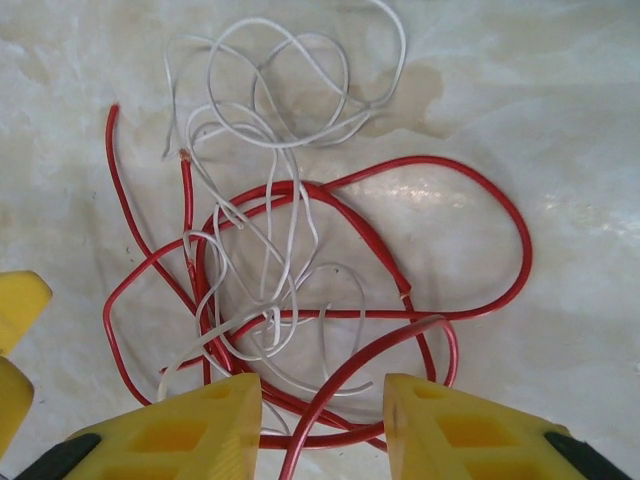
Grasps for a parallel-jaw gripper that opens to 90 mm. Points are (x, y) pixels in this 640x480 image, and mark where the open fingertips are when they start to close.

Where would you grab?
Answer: [[252, 172], [267, 109]]

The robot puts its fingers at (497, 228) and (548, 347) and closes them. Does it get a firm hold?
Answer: No

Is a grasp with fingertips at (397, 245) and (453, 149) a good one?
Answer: No

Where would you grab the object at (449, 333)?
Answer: [[386, 343], [493, 304]]

